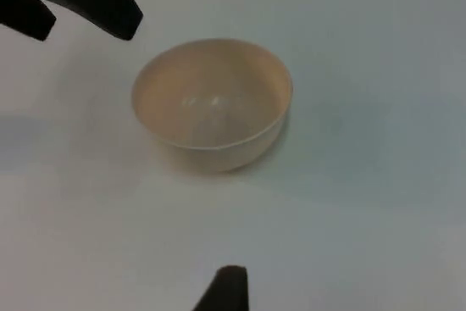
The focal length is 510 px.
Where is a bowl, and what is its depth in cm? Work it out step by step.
Position in the image: (213, 97)
Opposite edges: (168, 50), (268, 148)
Apparent size = √((268 − 168)² + (148 − 50)²) = 140 px
Actual size ≈ 13.8 cm
Distance = focal length × actual size ÷ apparent size = 510 × 13.8 ÷ 140 = 50.3 cm
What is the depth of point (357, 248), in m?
0.44
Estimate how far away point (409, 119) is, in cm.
53.5
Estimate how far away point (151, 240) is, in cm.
44.6
